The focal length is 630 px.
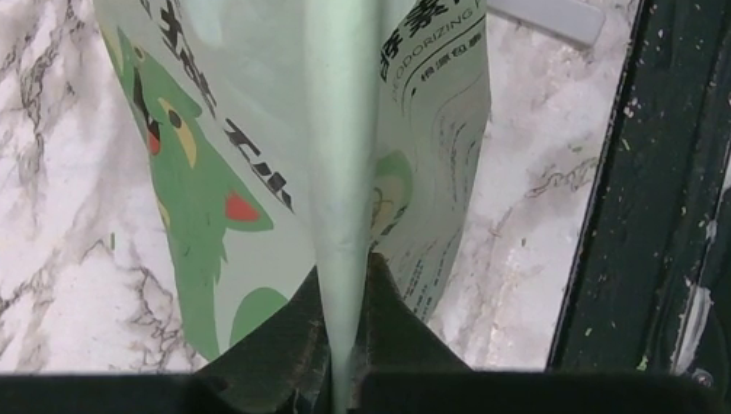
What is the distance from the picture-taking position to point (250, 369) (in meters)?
0.081

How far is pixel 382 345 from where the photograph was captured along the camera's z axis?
90 millimetres

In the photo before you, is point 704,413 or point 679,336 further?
point 679,336

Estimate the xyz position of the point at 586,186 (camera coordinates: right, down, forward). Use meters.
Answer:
(0.120, -0.011, 0.336)

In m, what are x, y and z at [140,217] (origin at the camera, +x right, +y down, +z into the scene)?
(-0.121, 0.005, 0.343)

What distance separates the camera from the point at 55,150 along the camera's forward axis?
13.49 inches

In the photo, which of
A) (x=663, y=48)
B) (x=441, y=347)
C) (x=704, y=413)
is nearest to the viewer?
(x=704, y=413)

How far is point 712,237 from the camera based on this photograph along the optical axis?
1.090 feet

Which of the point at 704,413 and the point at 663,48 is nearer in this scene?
the point at 704,413

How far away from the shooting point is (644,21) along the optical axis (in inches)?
13.21

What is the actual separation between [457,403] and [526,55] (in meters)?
0.325

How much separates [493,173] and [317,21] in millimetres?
256

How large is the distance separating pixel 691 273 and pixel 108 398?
357 mm

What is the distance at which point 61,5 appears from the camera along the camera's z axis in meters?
0.340

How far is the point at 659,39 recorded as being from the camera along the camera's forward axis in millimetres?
333

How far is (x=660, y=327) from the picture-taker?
13.24 inches

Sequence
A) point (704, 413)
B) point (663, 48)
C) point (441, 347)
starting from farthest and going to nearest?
point (663, 48) > point (441, 347) > point (704, 413)

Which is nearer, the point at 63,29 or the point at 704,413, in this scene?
the point at 704,413

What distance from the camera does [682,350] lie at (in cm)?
33.5

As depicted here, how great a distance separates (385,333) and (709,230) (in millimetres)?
301

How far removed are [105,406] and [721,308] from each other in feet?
1.201

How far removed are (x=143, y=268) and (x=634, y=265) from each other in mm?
266

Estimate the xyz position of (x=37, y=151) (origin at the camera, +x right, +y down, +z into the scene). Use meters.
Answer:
(-0.177, -0.030, 0.343)
